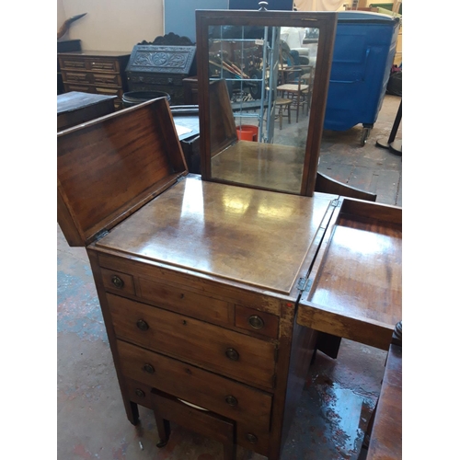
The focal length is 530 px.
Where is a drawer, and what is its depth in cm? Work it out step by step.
Pixel: (195, 341)
Endpoints: (110, 312), (274, 369)
Size in pixels = sqrt((274 - 110)^2 + (369 - 312)^2) = 174 px
True size ≈ 47.7 cm
Distance = focal length * true size / size in pixels = 530 * 47.7 / 174 = 145.3 cm
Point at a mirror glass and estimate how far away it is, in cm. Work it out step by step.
Pixel: (261, 102)
Endpoints: (261, 187), (263, 27)
Size in pixels = sqrt((263 - 261)^2 + (187 - 27)^2) = 160 px
True size ≈ 50.4 cm
Distance = focal length * true size / size in pixels = 530 * 50.4 / 160 = 166.9 cm
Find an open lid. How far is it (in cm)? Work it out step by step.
Pixel: (114, 167)
Endpoints: (59, 223), (169, 110)
Size in pixels = sqrt((169 - 59)^2 + (223 - 110)^2) = 158 px
True size ≈ 45.7 cm
Distance = focal length * true size / size in pixels = 530 * 45.7 / 158 = 153.3 cm
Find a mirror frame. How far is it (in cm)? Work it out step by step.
Pixel: (319, 76)
Endpoints: (258, 10), (281, 190)
Size in pixels = sqrt((281 - 258)^2 + (190 - 10)^2) = 181 px
True size ≈ 51.5 cm
Distance = focal length * true size / size in pixels = 530 * 51.5 / 181 = 150.8 cm
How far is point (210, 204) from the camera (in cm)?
163.7
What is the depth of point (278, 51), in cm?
158.4
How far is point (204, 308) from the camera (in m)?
1.388
